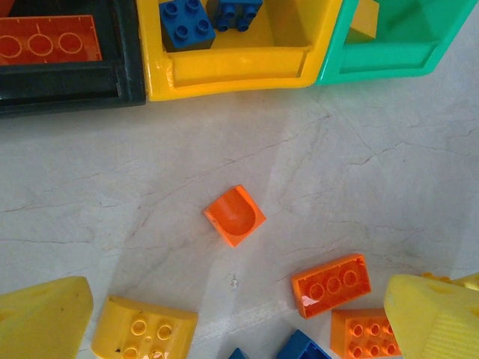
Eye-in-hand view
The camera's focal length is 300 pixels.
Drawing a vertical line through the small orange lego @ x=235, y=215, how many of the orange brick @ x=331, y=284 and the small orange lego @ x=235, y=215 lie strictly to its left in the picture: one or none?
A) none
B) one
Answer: A)
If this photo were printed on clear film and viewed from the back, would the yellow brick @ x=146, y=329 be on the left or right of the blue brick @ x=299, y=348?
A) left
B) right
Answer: B)
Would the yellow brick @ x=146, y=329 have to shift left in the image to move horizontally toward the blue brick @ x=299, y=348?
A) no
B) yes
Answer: A)
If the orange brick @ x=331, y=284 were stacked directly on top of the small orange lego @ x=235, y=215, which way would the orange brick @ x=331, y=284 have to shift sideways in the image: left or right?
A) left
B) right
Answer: A)
